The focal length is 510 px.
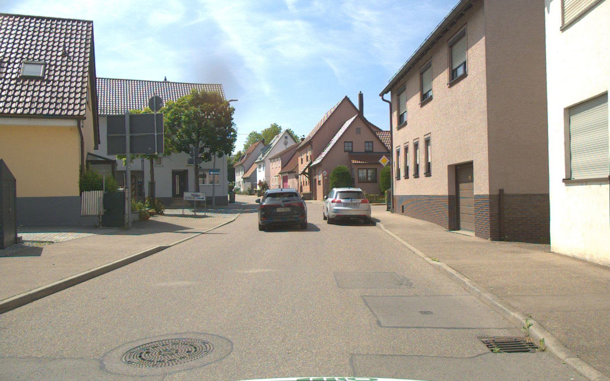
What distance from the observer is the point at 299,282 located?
8208 millimetres

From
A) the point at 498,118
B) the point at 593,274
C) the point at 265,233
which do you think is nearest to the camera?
the point at 593,274

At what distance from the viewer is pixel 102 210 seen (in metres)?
19.1

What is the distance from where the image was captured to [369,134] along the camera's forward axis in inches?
2022

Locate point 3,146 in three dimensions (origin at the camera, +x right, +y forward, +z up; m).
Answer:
(-10.92, 18.24, 1.38)

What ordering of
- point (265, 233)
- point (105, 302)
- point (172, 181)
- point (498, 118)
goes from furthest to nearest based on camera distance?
point (172, 181), point (265, 233), point (498, 118), point (105, 302)

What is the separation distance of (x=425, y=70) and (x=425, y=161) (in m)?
3.48

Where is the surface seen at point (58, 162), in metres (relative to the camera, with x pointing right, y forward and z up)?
(-9.21, 18.78, 0.87)

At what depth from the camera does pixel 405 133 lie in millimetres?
23918

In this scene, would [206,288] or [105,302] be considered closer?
[105,302]

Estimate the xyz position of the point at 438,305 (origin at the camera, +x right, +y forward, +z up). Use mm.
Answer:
(1658, 6593, -1452)

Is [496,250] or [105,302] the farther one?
[496,250]

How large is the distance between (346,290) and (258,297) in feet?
4.51

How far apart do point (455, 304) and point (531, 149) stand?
29.5 ft

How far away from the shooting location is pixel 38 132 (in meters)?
18.6

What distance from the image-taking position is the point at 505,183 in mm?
14108

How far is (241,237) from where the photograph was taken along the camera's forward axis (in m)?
16.1

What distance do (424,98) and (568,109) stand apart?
1109cm

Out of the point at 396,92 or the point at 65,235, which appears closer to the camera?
the point at 65,235

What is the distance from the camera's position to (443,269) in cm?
948

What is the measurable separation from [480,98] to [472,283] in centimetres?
828

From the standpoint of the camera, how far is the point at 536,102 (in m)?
14.2

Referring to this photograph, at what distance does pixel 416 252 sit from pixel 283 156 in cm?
6627
